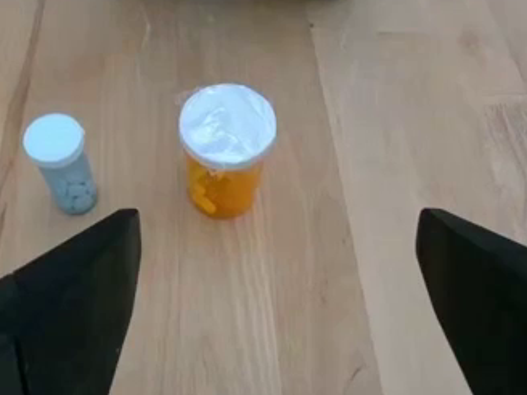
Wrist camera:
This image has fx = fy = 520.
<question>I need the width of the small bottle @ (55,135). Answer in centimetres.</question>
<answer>2.3 centimeters</answer>
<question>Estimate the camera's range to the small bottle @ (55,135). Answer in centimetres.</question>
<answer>23.5 centimeters</answer>
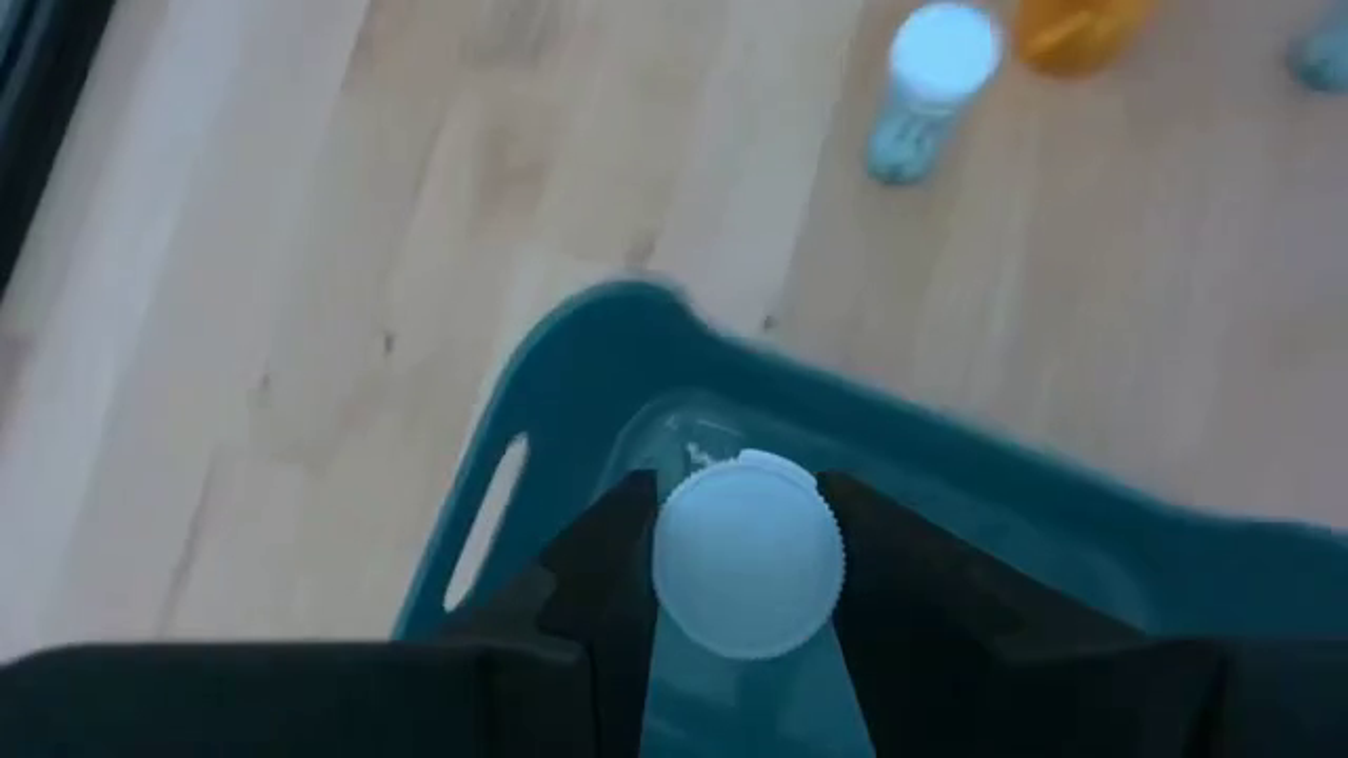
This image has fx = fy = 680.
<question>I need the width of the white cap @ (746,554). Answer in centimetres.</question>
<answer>2.6 centimeters</answer>
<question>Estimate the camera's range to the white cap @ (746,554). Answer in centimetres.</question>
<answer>9.2 centimeters</answer>
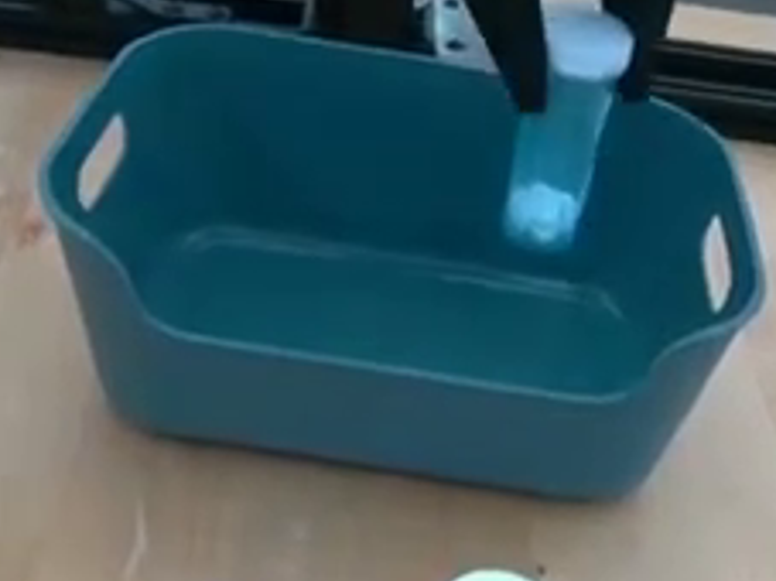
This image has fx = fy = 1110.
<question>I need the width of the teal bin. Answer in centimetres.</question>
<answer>19.4 centimeters</answer>
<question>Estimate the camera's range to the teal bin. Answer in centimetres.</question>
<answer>39.8 centimeters</answer>
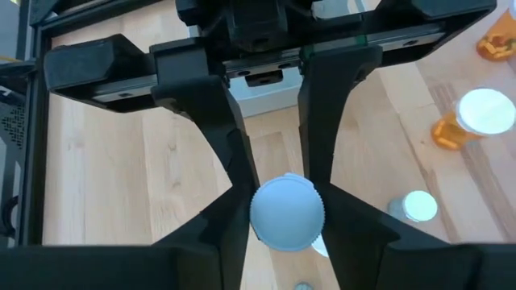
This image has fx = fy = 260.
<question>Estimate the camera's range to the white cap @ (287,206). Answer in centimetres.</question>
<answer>9.1 centimeters</answer>
